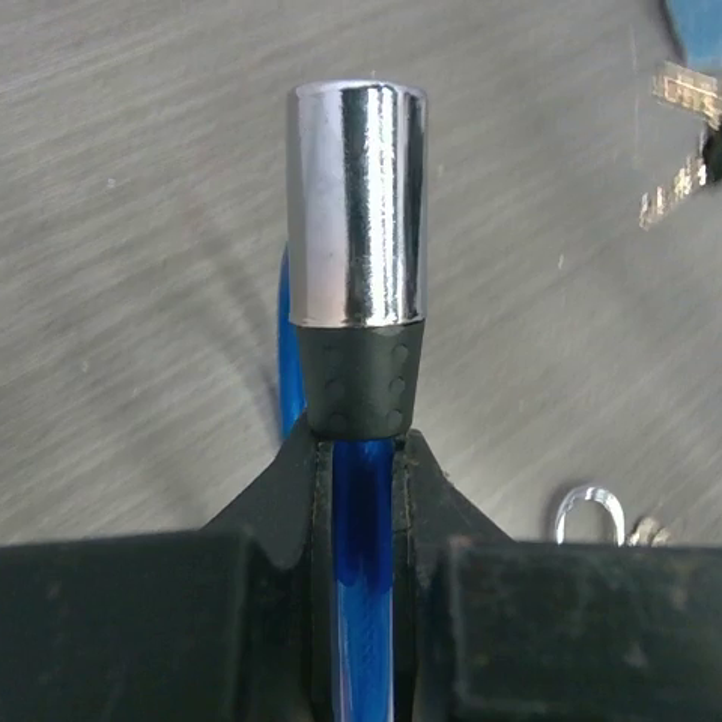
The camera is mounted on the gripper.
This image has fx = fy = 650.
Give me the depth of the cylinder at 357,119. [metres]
0.101
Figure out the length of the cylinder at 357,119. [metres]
0.038
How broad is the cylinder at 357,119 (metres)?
0.022
